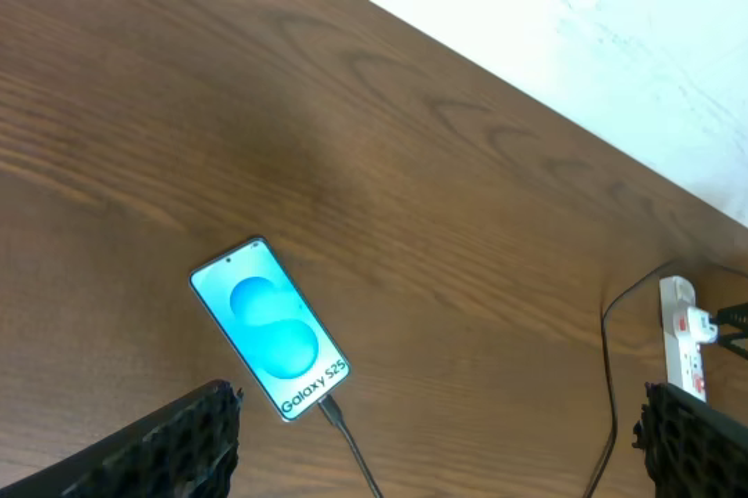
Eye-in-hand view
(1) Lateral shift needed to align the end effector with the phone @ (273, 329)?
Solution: 138 mm left
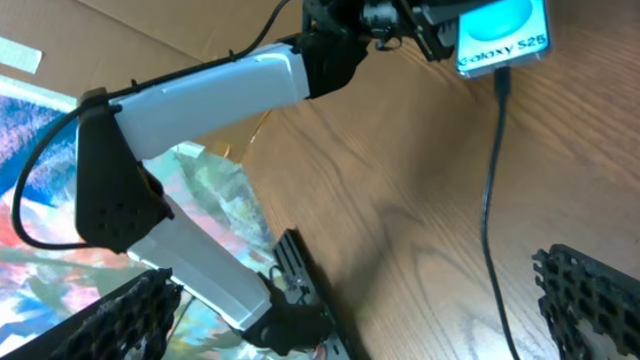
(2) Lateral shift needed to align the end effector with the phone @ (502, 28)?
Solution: 125 mm right
